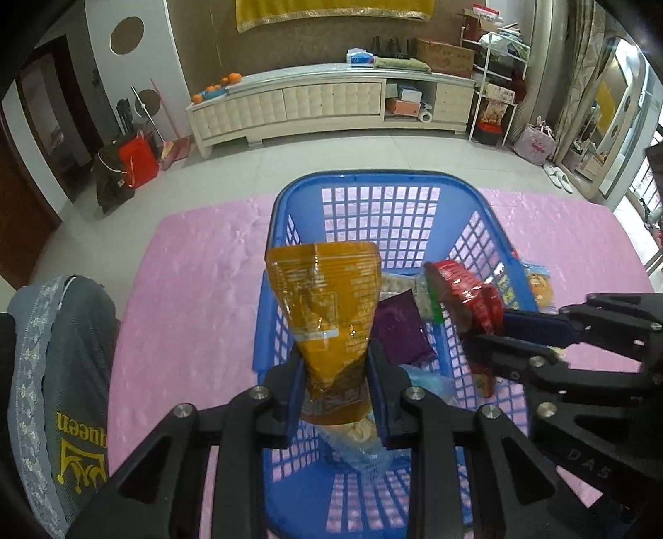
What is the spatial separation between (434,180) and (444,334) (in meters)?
0.15

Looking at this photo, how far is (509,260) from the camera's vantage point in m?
0.16

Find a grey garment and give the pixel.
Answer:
[62, 373]

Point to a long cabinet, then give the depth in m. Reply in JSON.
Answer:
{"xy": [332, 104], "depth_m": 1.132}

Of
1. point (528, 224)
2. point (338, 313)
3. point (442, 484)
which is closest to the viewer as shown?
point (442, 484)

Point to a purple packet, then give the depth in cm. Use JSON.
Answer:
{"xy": [402, 332], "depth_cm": 22.8}

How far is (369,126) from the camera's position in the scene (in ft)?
4.15

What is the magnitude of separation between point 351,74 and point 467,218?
4.095ft

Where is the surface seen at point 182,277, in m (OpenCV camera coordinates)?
(-0.209, -0.002, 0.302)

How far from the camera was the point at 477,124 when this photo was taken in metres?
1.19

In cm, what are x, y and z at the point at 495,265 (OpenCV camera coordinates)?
(13.0, -1.1, 17.6)

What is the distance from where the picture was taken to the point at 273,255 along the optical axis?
10.5 cm

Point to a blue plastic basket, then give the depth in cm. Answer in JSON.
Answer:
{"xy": [373, 183], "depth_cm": 20.1}

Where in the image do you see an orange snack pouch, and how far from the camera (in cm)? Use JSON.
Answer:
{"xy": [327, 307], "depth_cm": 10.4}

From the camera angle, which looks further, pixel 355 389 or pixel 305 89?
pixel 305 89

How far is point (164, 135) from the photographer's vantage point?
128.8 centimetres

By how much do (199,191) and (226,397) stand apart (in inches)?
47.17

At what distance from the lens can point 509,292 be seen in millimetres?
160

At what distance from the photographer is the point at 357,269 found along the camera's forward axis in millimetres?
107

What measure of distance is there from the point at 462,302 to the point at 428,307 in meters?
0.12

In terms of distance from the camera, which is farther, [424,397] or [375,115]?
[375,115]

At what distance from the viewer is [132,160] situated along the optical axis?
3.496 feet
